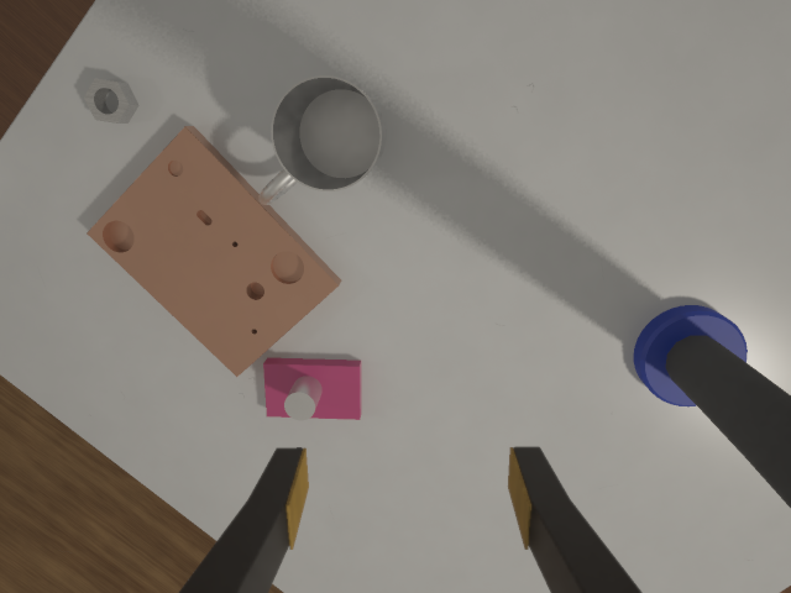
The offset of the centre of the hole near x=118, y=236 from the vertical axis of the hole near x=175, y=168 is 0.08 metres.
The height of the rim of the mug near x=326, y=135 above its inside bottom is 0.08 metres.
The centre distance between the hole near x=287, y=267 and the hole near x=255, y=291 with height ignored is 0.04 metres.
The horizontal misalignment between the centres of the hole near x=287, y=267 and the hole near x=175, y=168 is 0.12 metres.
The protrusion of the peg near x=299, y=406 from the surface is 0.03 metres.
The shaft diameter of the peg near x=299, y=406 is 0.03 metres.
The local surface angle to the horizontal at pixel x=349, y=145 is 0°.
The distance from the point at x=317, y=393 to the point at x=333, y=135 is 0.22 metres.
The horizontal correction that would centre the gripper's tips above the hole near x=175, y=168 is 0.21 metres.
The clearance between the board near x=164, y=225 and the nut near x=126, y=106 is 0.04 metres.
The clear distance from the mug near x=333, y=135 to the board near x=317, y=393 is 0.15 metres.
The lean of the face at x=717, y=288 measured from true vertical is 90°.
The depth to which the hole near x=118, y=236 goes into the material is 0.01 metres.
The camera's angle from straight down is 17°.
